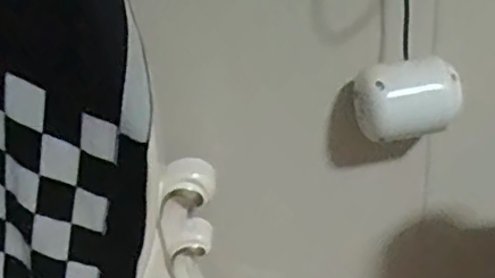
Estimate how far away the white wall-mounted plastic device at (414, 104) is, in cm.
61.1
